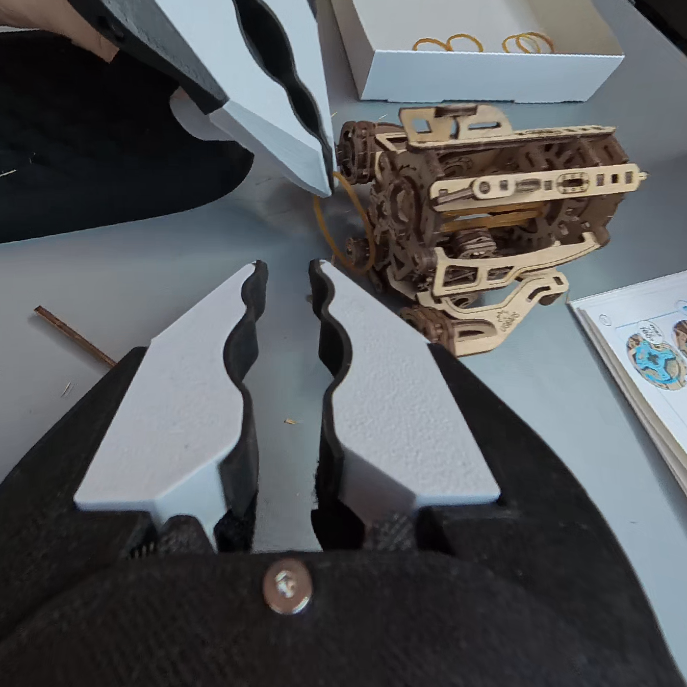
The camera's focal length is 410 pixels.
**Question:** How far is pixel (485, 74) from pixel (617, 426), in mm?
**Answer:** around 211mm

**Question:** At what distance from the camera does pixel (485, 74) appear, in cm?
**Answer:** around 25.0cm

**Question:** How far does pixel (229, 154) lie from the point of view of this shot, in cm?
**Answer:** around 19.5cm

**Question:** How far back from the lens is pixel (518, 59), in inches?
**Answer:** around 9.7in

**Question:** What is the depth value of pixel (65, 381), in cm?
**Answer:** around 15.8cm

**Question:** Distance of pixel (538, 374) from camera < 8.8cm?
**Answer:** no

